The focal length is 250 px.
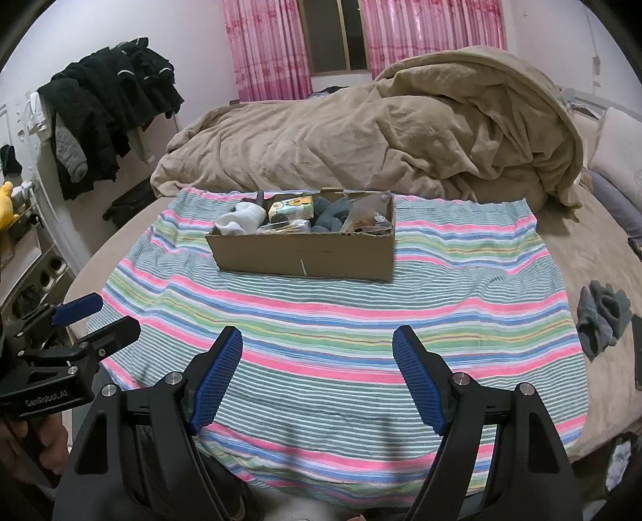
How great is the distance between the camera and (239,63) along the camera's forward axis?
2134 mm

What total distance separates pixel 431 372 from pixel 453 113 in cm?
48.7

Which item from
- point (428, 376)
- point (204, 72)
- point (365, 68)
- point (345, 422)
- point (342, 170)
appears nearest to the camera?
point (428, 376)

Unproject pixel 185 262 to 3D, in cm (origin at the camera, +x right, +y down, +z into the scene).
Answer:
(-22.0, -0.1, 37.1)

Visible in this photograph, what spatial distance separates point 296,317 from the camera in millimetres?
281

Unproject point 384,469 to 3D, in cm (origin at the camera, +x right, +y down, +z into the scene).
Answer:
(5.9, 18.3, 15.6)

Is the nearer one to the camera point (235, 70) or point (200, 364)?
point (200, 364)

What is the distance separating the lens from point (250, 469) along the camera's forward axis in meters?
0.182

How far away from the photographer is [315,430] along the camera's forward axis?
187mm

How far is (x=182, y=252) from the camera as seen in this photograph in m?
0.419

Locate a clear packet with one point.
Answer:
(369, 217)

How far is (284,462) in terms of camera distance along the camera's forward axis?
0.175 metres

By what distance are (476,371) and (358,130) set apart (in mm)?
450

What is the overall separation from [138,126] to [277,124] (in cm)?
127.6

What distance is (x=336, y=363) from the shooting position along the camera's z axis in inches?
9.03

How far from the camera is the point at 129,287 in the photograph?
0.355 m

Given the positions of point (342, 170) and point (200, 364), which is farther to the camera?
point (342, 170)

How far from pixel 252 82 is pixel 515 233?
120.34 inches
